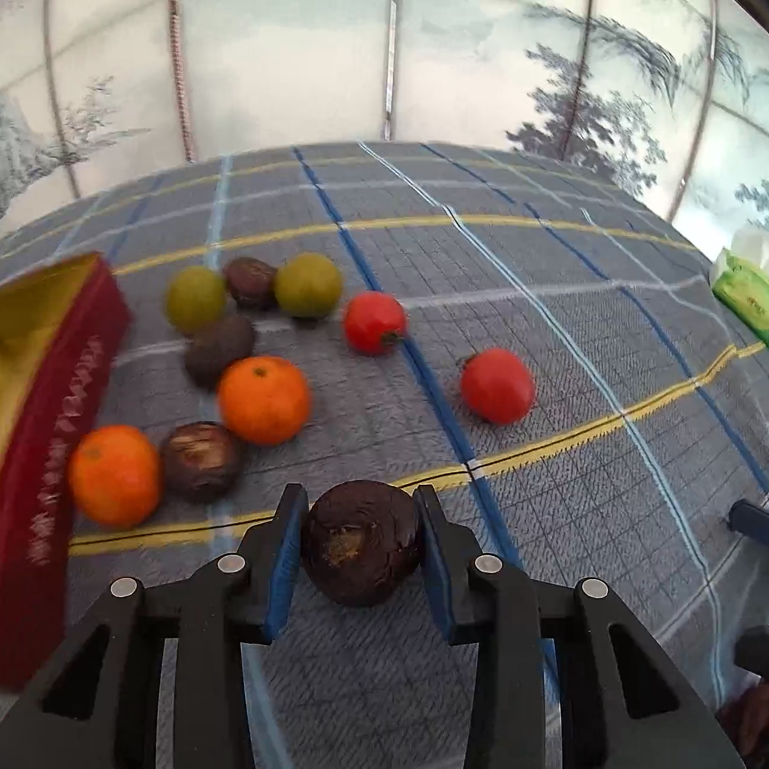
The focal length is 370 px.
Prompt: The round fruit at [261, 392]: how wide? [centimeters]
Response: Around 3.6 centimeters

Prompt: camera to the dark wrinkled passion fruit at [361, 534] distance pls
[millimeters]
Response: Around 97 millimeters

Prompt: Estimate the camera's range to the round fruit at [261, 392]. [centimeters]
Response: Around 13.4 centimeters

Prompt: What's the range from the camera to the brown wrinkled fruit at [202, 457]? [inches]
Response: Around 4.9 inches

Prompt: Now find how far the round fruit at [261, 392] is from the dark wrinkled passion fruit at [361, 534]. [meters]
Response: Around 0.066 meters

